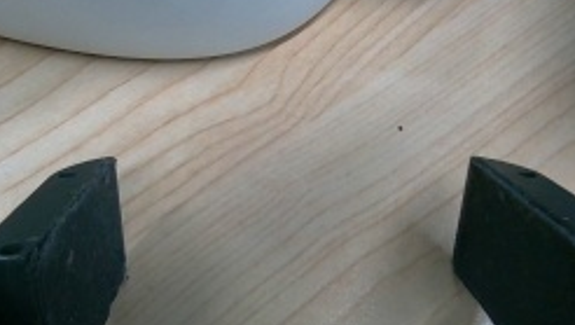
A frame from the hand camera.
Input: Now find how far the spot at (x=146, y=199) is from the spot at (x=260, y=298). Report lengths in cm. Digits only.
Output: 3.3
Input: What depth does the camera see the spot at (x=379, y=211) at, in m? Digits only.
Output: 0.112
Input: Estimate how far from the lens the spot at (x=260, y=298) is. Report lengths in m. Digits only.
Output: 0.100
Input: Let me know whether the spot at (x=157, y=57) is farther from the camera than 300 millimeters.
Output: No.
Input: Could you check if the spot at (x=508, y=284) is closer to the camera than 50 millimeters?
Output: No.
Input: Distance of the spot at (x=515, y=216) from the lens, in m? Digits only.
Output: 0.081
